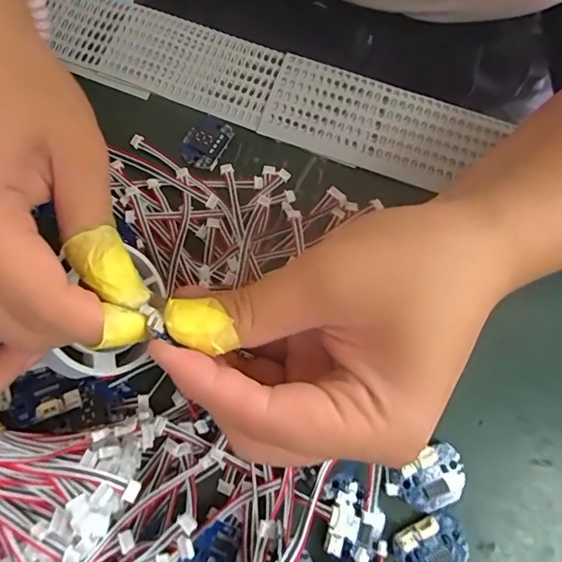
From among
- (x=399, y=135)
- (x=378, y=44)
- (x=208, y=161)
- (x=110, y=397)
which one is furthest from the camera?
(x=378, y=44)

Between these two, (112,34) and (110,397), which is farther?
(112,34)

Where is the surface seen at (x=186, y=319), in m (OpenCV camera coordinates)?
(-0.032, 0.011, 0.155)

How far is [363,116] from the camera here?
0.836 ft

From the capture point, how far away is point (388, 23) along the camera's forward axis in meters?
0.306

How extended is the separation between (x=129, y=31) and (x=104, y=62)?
0.081 feet

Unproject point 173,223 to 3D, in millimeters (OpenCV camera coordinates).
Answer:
(-53, -29, 223)

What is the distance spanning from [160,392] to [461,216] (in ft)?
0.458

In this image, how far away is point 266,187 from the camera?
23.8cm

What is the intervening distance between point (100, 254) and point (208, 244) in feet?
0.265

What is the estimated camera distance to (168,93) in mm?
239

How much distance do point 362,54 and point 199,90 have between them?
13.2cm

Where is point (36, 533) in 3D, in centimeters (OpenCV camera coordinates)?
(-7.9, 7.9, 15.5)

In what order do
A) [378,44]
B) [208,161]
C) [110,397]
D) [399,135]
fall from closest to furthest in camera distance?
[110,397] → [208,161] → [399,135] → [378,44]

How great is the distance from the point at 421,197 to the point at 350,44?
14.1 cm

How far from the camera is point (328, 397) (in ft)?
0.499

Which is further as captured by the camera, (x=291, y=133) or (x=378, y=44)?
(x=378, y=44)

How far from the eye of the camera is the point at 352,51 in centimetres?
31.9

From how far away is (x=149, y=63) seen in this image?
0.239m

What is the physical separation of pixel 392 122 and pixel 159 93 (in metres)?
0.125

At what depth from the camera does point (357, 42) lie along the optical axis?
316 mm

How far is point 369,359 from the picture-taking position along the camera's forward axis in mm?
155

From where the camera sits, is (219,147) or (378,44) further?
(378,44)
